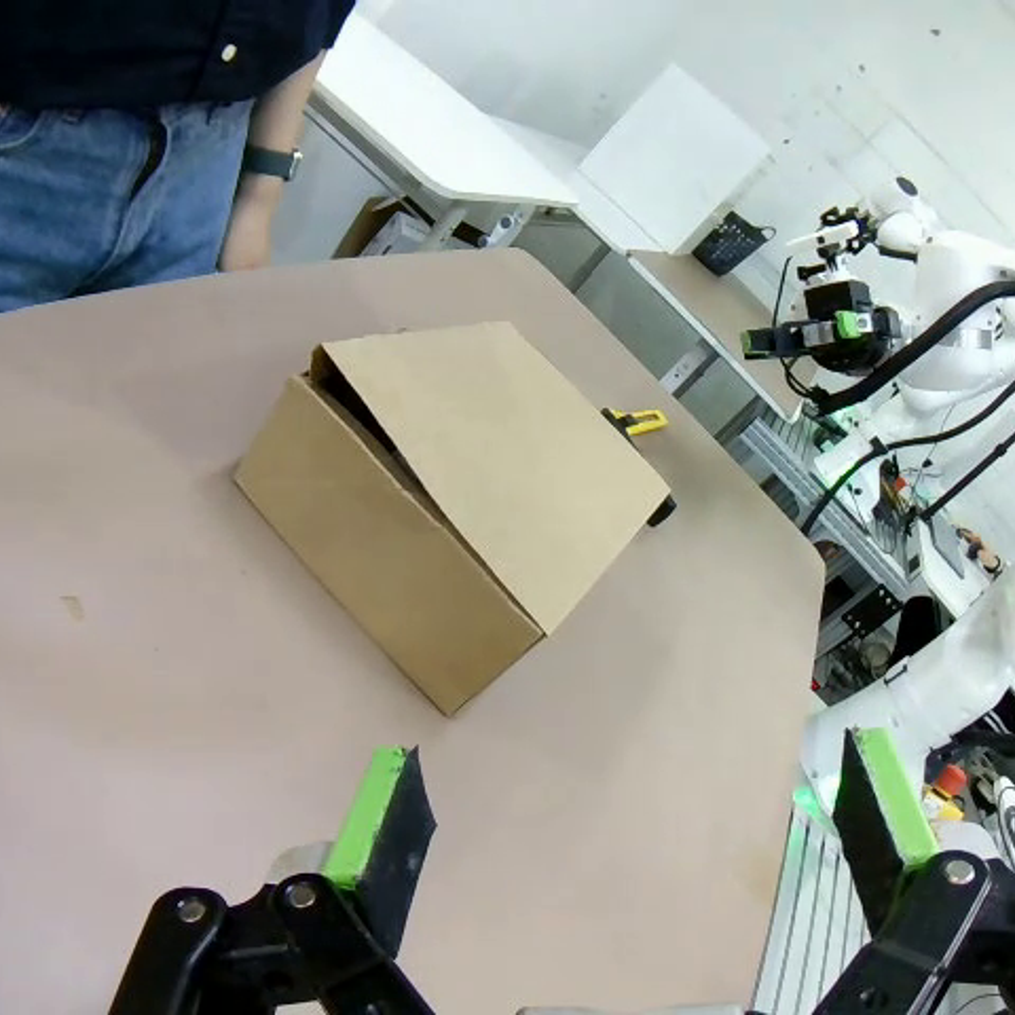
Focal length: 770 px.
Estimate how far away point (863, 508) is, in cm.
189.5
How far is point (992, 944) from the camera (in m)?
0.082
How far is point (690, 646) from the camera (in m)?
0.617
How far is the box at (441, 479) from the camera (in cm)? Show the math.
Actual size ≈ 19.2 cm
Opposite edges: (316, 349), (568, 611)
Size in the image = sqrt((568 - 316)^2 + (611 - 349)^2) = 364 px
Depth = focal length * actual size / size in the image = 770 * 19.2 / 364 = 40.6 cm
